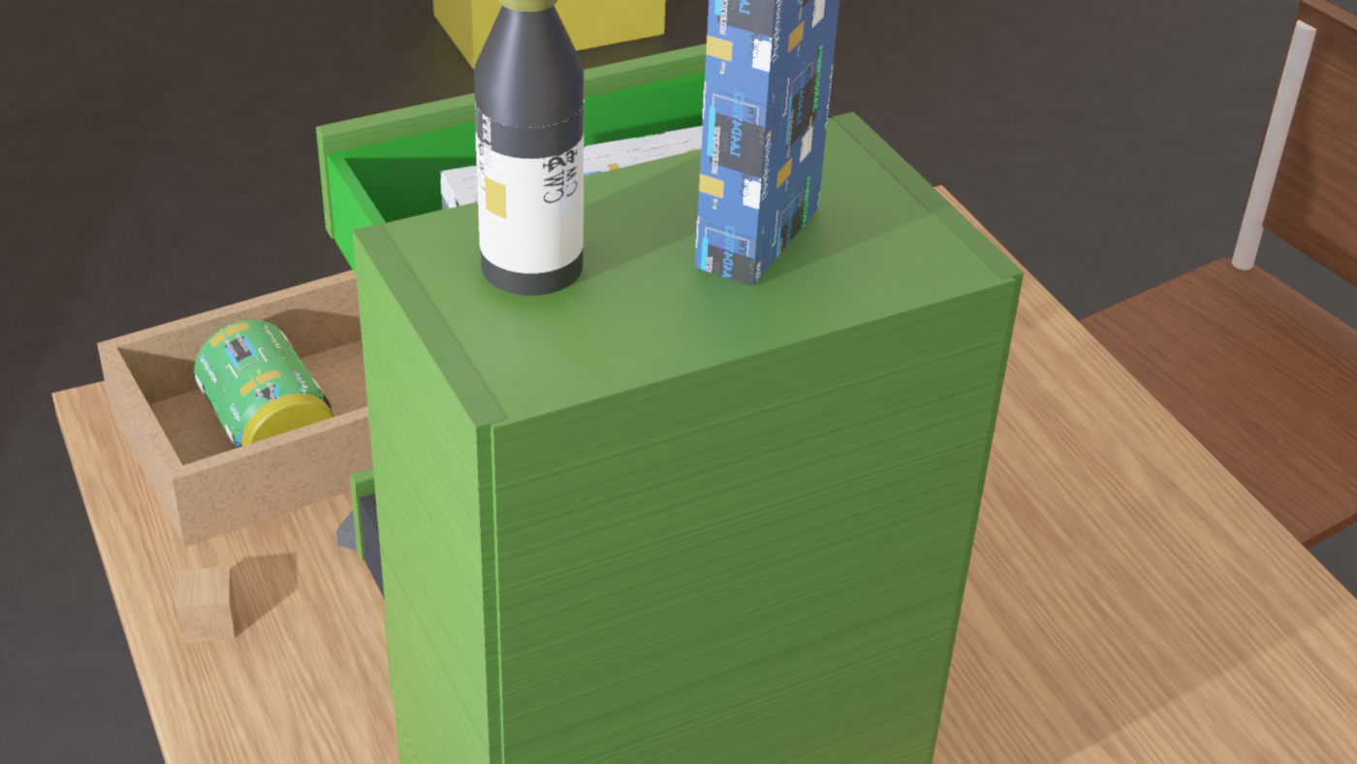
Any idea how far the jar at pixel (258,383) is from the spot at pixel (318,313)? (Unit: m) Format: JSON

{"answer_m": 0.16}

What's the z-distance of the jar at pixel (258,383) from the camera? (Unit: m) Format: JSON

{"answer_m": 1.59}

Which has the larger depth value, the spot at pixel (340,328) or the cube at pixel (205,604)? Format: JSON

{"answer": "spot at pixel (340,328)"}

Along the viewing direction, how far away is the spot at pixel (896,635)? (Unit: m) Format: JSON

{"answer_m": 1.19}

How far off is the spot at pixel (1206,72) from the cube at pixel (205,604)? (Unit: m) Format: JSON

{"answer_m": 2.94}

